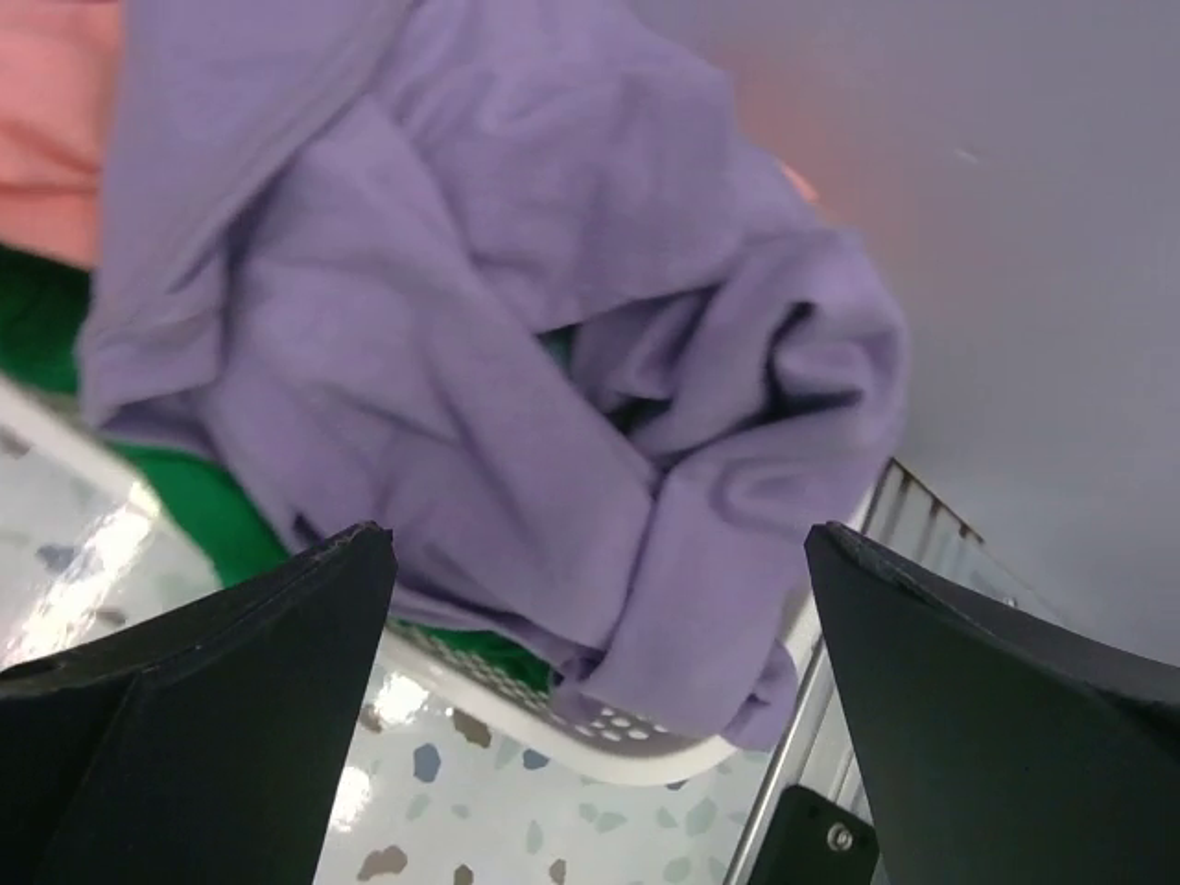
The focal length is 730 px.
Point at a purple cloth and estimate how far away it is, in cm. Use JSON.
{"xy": [362, 194], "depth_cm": 18.2}
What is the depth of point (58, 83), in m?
0.191
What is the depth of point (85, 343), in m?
0.172
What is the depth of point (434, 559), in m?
0.206
